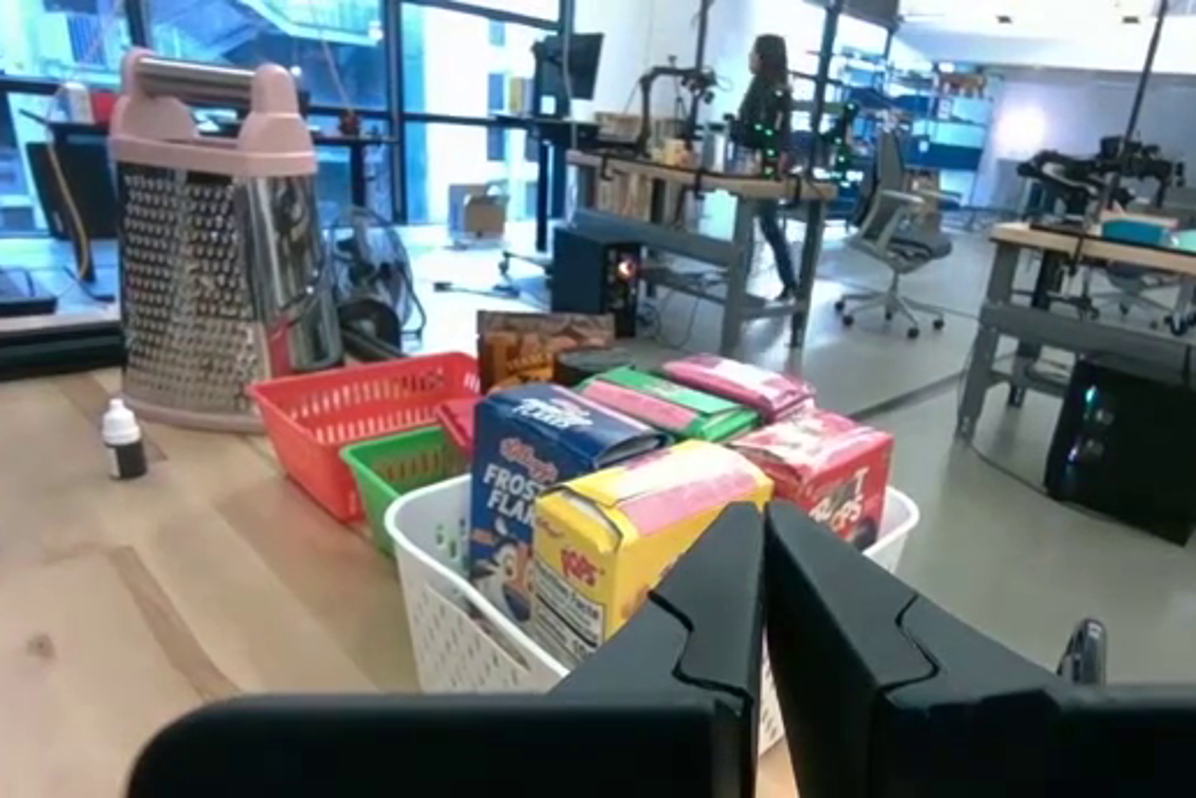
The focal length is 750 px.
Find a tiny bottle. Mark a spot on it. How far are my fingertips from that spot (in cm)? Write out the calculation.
Where the fingertips would meet: pixel (779, 546), depth ≈ 10.9 cm
Tiny bottle: pixel (119, 421), depth ≈ 44.1 cm
Forward = object depth - fingertip depth = 44.1 - 10.9 = 33.2 cm
Right of the fingertips ≈ -35.8 cm
Down from the fingertips ≈ -1.7 cm
Distance = √(forward² + right² + down²) = √(33.2² + (-35.8)² + (-1.7)²) = 48.9 cm
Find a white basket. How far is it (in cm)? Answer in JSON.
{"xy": [480, 657], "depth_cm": 25.5}
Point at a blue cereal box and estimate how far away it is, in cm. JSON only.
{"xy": [552, 439], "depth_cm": 27.0}
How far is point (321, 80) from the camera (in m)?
3.469
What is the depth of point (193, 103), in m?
0.527
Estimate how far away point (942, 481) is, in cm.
213.1
